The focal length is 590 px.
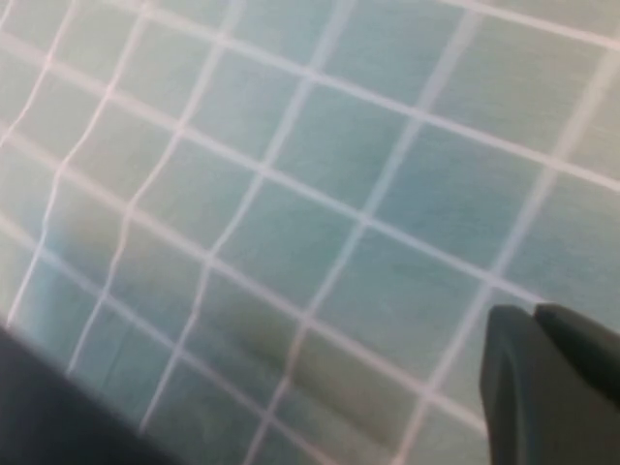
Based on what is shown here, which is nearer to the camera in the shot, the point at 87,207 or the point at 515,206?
the point at 515,206

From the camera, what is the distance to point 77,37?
0.32 m

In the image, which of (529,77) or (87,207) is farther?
(87,207)

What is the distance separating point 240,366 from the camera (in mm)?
245

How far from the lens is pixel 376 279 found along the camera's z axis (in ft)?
0.75

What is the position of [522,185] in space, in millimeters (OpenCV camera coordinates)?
(76, -21, 210)

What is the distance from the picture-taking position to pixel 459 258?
21.6cm

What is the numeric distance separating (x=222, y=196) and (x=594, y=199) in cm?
14.8

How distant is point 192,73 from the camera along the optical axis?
0.28 metres

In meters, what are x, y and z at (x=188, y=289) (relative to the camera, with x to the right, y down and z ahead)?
(-0.054, 0.020, 0.262)

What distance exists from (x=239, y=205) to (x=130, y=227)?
6.1cm

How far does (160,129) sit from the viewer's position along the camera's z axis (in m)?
0.28

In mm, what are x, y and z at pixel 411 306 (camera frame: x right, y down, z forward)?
(39, 23, 221)

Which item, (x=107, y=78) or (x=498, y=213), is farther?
(x=107, y=78)

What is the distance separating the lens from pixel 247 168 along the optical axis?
0.847 ft

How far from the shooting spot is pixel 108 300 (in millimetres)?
280

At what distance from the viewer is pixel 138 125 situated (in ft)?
0.95

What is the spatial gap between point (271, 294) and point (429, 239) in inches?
2.73

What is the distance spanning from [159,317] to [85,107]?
0.12 metres

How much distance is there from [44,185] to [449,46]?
0.702 ft

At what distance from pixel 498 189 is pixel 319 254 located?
73 mm
